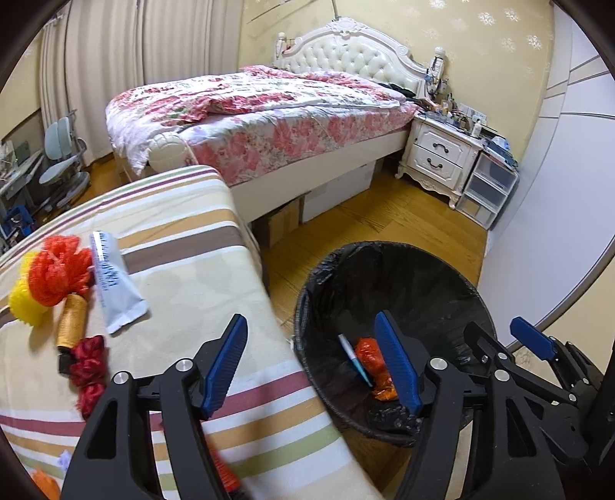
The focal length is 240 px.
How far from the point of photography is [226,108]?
1.751ft

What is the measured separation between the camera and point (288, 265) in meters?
1.018

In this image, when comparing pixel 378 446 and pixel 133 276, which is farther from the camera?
pixel 378 446

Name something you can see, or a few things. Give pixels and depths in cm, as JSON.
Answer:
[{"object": "glossy white tube", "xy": [112, 284], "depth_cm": 13.7}]

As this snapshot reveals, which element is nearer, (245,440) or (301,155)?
(245,440)

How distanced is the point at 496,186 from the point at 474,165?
0.223 meters

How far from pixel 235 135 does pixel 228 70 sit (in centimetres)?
276.6

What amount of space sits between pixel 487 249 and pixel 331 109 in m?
1.274

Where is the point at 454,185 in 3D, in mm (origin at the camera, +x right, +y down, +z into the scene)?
(1031, -525, 1399)

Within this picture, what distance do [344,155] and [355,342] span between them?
0.923 meters

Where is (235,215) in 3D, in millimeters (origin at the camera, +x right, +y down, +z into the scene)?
(-84, -48, 249)

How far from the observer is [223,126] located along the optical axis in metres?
0.521

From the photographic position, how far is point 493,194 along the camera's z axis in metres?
1.267

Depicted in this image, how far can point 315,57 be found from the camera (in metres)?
1.765

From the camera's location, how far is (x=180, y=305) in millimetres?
157

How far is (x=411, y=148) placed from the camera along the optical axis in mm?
1475

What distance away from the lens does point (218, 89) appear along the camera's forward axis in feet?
3.041
